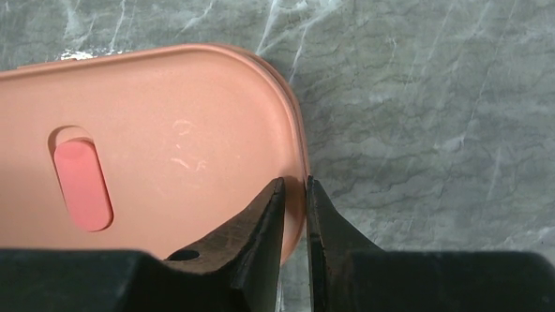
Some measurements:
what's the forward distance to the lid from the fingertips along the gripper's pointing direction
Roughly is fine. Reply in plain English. 12 millimeters in the pointing direction.
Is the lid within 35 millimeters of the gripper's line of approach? No
